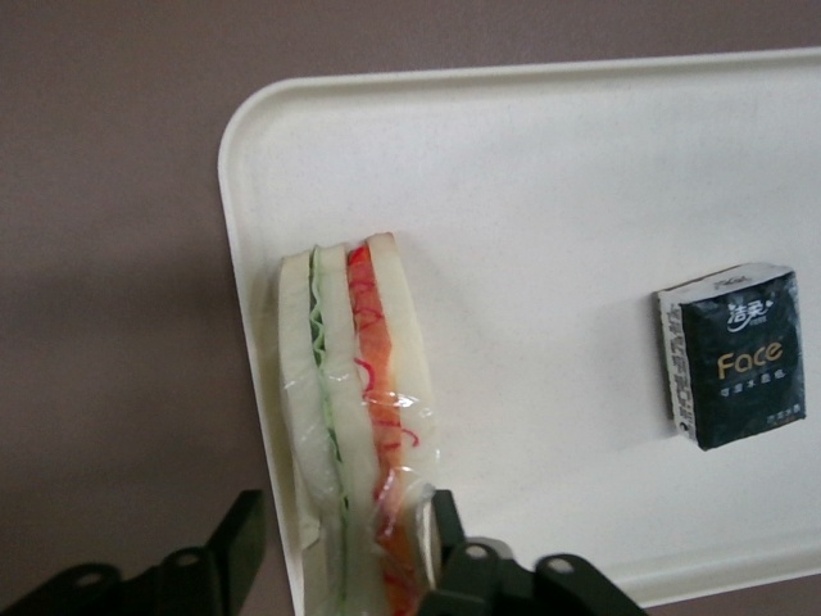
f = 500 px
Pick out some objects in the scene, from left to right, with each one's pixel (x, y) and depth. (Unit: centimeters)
wrapped sandwich: [358, 415], 15.4 cm
white tray: [535, 214], 21.9 cm
black tissue pack: [731, 338], 21.5 cm

